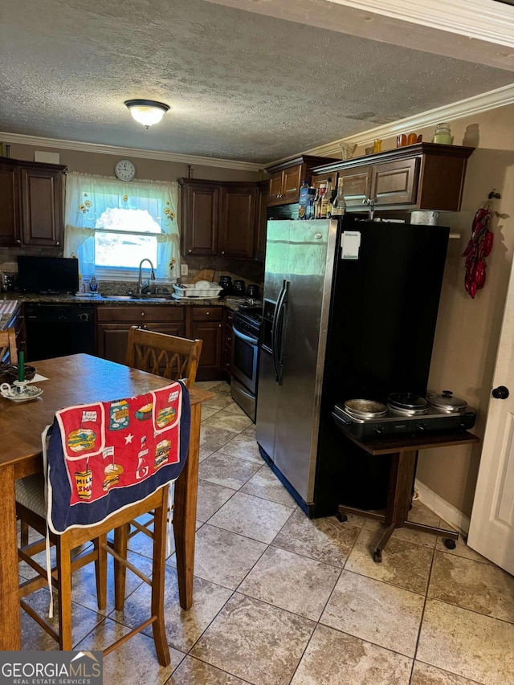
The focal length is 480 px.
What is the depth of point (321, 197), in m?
2.877
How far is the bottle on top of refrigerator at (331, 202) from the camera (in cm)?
276.0
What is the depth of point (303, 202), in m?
3.047
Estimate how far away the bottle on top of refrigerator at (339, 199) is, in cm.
264.8
